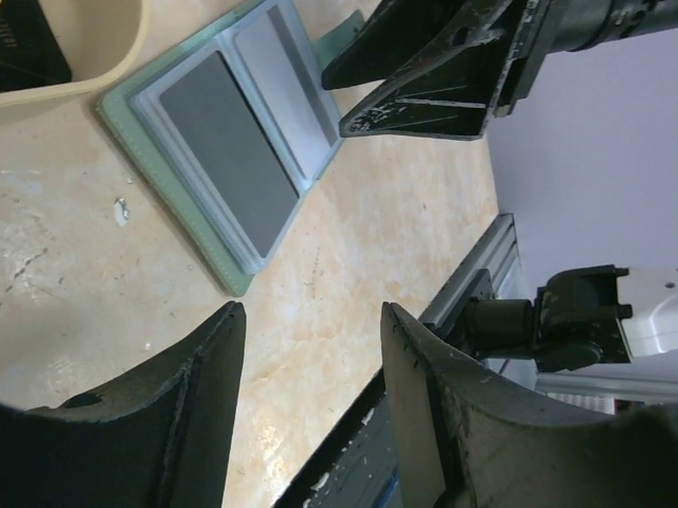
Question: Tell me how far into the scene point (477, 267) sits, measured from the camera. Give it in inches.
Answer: 22.5 inches.

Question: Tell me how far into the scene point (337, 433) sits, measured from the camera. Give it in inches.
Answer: 11.5 inches.

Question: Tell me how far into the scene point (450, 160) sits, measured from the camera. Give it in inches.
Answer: 20.4 inches.

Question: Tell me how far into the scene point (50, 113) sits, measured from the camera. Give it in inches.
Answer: 5.9 inches.

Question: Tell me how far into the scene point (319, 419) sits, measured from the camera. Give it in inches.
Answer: 10.8 inches.

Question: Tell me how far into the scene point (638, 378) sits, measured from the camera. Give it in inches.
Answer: 29.6 inches.

